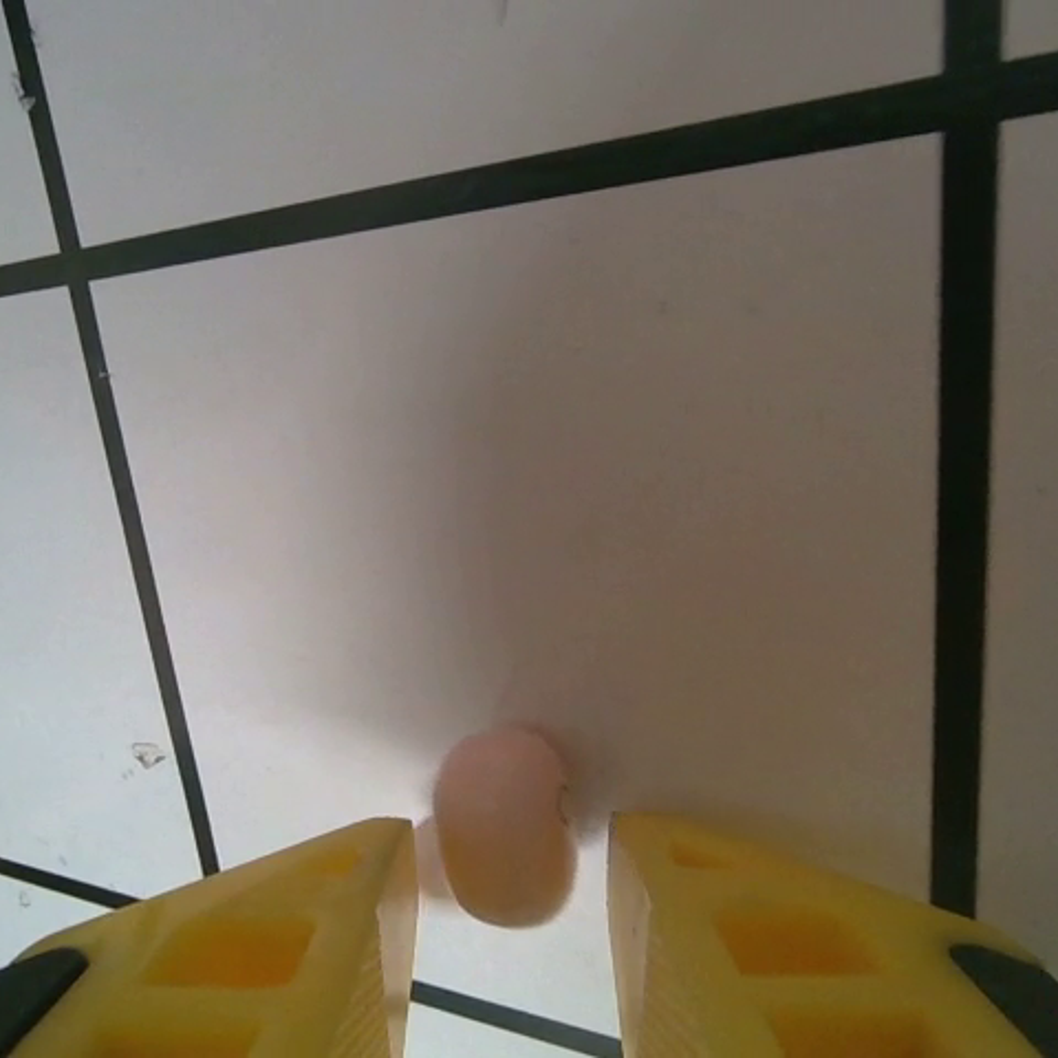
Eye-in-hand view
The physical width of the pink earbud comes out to 0.6 in.
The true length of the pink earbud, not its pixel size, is 0.9 in.
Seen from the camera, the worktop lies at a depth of 3.2 in.
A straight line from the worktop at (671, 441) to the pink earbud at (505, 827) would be 1.7 in long.
